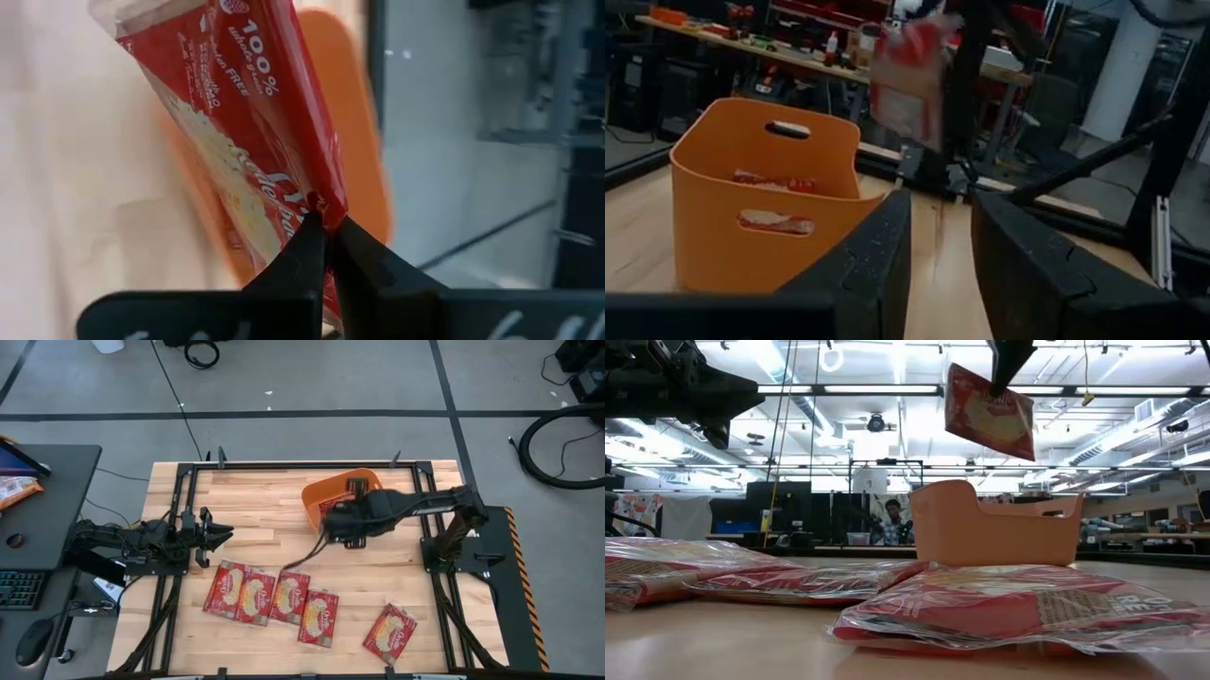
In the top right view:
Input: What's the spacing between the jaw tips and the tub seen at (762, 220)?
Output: 29.7 cm, roughly.
